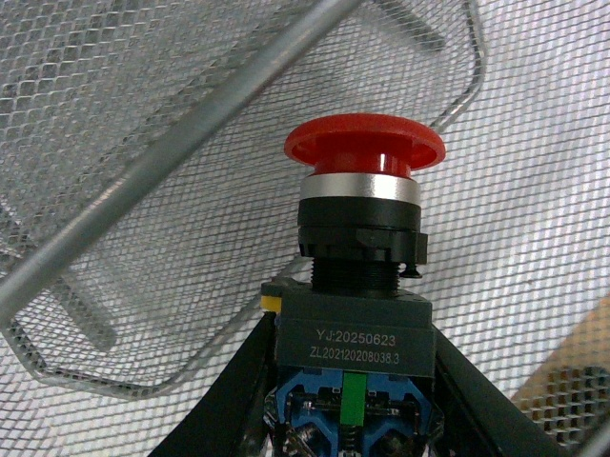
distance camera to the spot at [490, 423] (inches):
2.6
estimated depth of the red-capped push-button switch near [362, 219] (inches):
3.0
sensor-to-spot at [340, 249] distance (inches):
3.0
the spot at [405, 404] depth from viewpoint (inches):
2.9
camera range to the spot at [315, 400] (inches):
2.9
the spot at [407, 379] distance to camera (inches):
2.9
